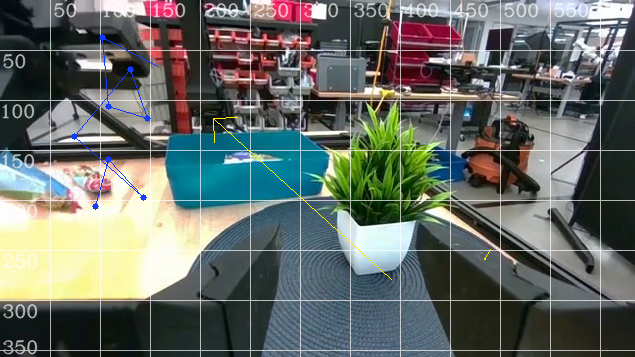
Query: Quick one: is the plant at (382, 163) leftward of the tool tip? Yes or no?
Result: no
